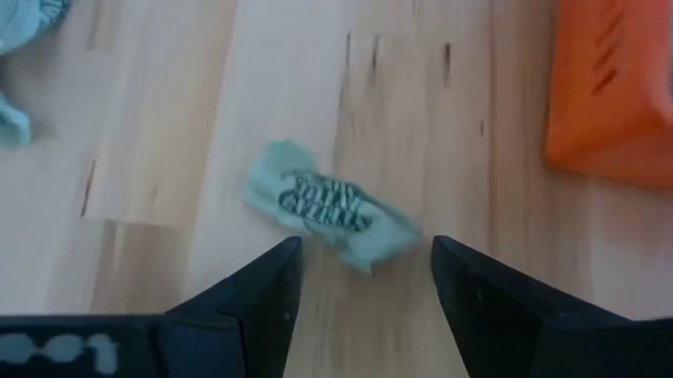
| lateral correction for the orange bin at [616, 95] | right by 2.1 inches |
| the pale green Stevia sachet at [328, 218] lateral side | left |
